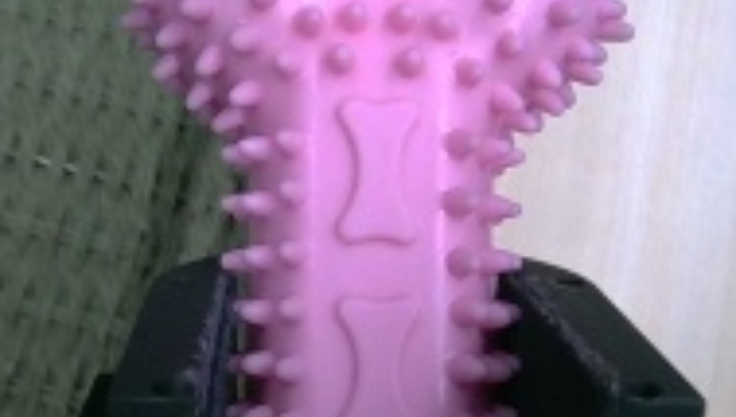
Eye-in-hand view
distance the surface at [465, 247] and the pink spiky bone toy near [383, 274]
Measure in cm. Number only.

0.8

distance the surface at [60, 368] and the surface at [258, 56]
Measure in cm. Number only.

21.5

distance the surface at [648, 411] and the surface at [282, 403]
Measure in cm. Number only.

3.0

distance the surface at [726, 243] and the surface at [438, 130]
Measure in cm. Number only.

24.8

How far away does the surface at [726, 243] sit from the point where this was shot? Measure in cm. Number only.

29.8

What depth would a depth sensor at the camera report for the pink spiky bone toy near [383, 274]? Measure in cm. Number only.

7.6

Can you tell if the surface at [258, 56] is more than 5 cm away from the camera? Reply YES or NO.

YES.

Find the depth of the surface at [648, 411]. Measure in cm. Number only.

6.5

